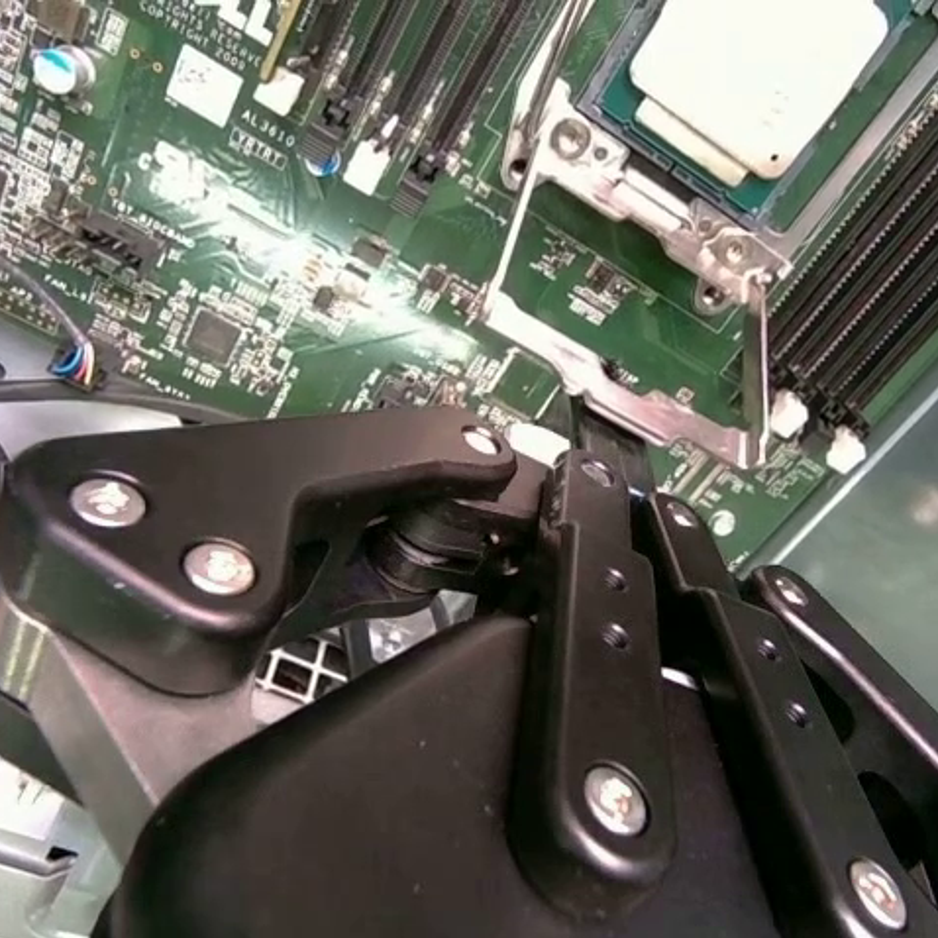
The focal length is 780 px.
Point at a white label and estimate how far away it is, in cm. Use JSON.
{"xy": [205, 87], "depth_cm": 16.4}
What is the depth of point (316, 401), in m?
0.204
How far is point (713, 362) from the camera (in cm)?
20.2
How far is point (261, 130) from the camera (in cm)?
16.9
